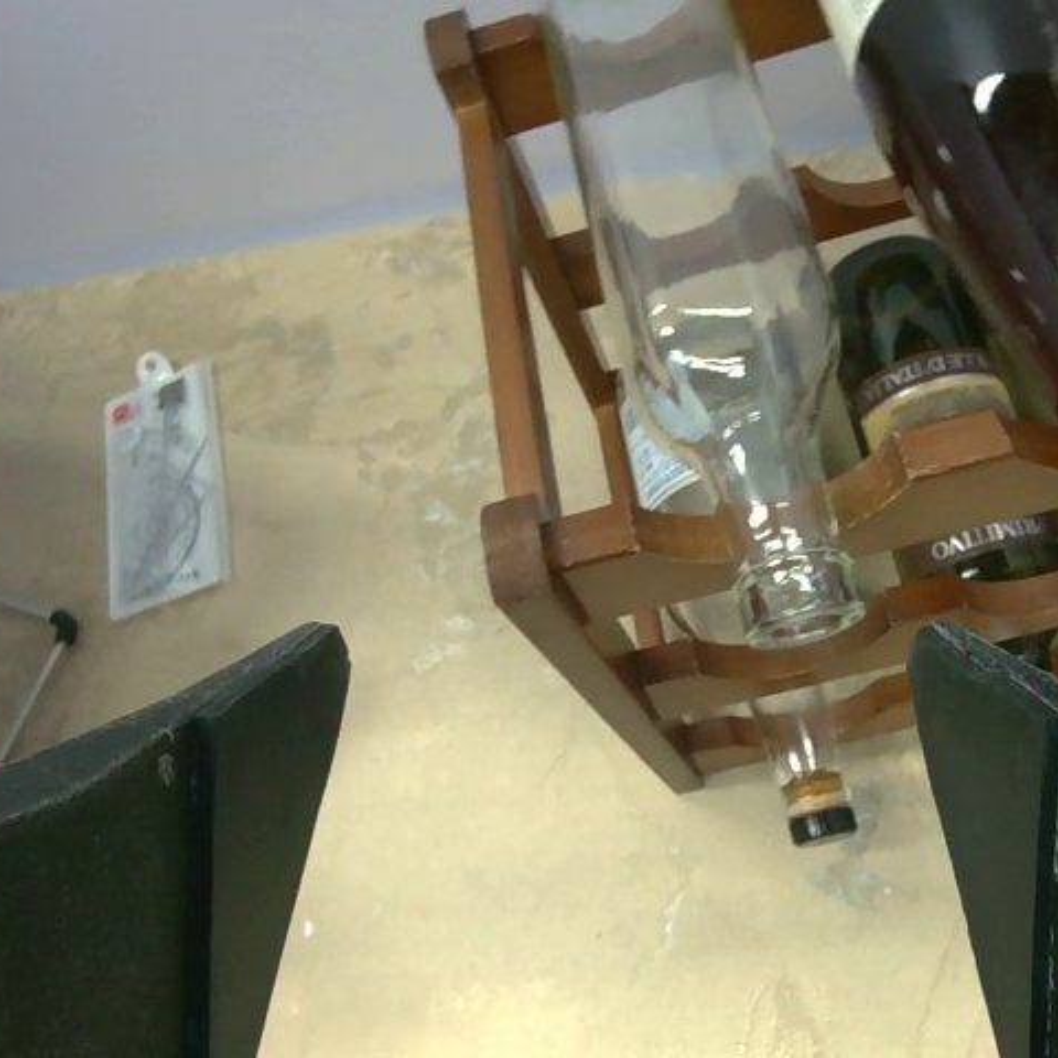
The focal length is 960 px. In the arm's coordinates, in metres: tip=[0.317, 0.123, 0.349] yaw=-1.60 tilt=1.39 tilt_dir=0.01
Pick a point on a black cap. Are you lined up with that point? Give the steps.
Black cap: pixel (816, 827)
Spot straight below the gripper: (795, 913)
Error right in the picture ≈ 0.015 m
Error up in the picture ≈ 0.027 m
Picture right, in the arm's axes = (cos(yaw), sin(yaw)) = (cos(-1.60), sin(-1.60)) = (-0.029, -1.000)
Picture up, in the arm's axes = (-sin(yaw), cos(yaw)) = (1.000, -0.029)
Move = error right * picture right + error up * picture up = 0.015 * (-0.029, -1.000) + 0.027 * (1.000, -0.029) = (0.027, -0.016) m
Goal = tip + move = (0.317, 0.123) + (0.027, -0.016) = (0.344, 0.107) m
Length of the move = sqrt(0.027^2 + (-0.016)^2) = 0.031 m
Lined up (within 0.02 m)? 0.031 >= 0.02, so no
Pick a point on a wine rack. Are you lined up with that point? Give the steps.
Wine rack: pixel (589, 567)
Spot straight below the gripper: (795, 913)
Error right in the picture ≈ -0.028 m
Error up in the picture ≈ 0.052 m
Picture right, in the arm's axes = (cos(yaw), sin(yaw)) = (cos(-1.60), sin(-1.60)) = (-0.029, -1.000)
Picture up, in the arm's axes = (-sin(yaw), cos(yaw)) = (1.000, -0.029)
Move = error right * picture right + error up * picture up = -0.028 * (-0.029, -1.000) + 0.052 * (1.000, -0.029) = (0.053, 0.026) m
Goal = tip + move = (0.317, 0.123) + (0.053, 0.026) = (0.370, 0.149) m
Length of the move = sqrt(0.053^2 + 0.026^2) = 0.059 m
Lined up (within 0.02 m)? 0.059 >= 0.02, so no
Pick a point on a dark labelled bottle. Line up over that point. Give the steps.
Dark labelled bottle: pixel (920, 375)
Spot straight below the gripper: (795, 913)
Error right in the picture ≈ 0.082 m
Error up in the picture ≈ 0.225 m
Picture right, in the arm's axes = (cos(yaw), sin(yaw)) = (cos(-1.60), sin(-1.60)) = (-0.029, -1.000)
Picture up, in the arm's axes = (-sin(yaw), cos(yaw)) = (1.000, -0.029)
Move = error right * picture right + error up * picture up = 0.082 * (-0.029, -1.000) + 0.225 * (1.000, -0.029) = (0.223, -0.089) m
Goal = tip + move = (0.317, 0.123) + (0.223, -0.089) = (0.540, 0.034) m
Length of the move = sqrt(0.223^2 + (-0.089)^2) = 0.240 m
Lined up already (within 0.02 m)? 0.240 >= 0.02, so no
